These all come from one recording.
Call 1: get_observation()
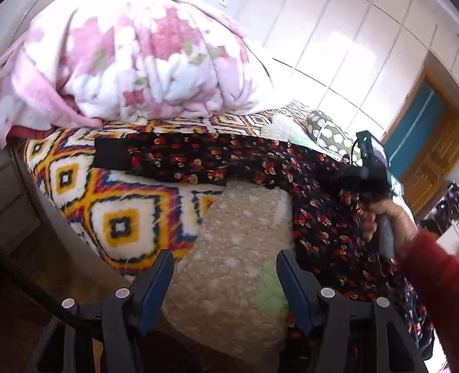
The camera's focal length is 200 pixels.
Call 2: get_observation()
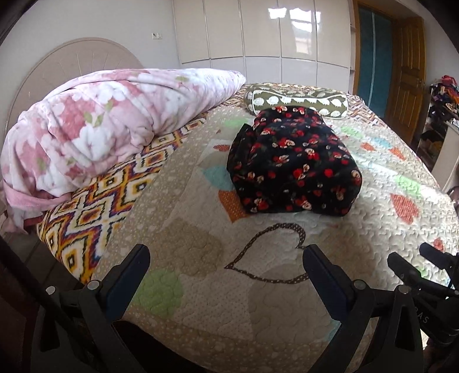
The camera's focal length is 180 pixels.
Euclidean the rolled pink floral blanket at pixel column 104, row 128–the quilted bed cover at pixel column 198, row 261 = 17in.
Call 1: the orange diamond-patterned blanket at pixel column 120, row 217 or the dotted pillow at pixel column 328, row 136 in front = The orange diamond-patterned blanket.
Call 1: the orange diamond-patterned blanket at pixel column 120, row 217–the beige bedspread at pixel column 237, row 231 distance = 6in.
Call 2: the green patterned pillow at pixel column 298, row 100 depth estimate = 23in.
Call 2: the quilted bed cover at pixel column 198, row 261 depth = 9in.
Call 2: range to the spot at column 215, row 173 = 16in.
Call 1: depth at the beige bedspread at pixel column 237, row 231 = 10in.
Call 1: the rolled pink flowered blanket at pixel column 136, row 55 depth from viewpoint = 11in.
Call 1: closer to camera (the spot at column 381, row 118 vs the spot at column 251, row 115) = The spot at column 251, row 115.
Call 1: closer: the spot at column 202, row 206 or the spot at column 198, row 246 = The spot at column 198, row 246.
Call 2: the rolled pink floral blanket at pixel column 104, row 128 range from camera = 16in.
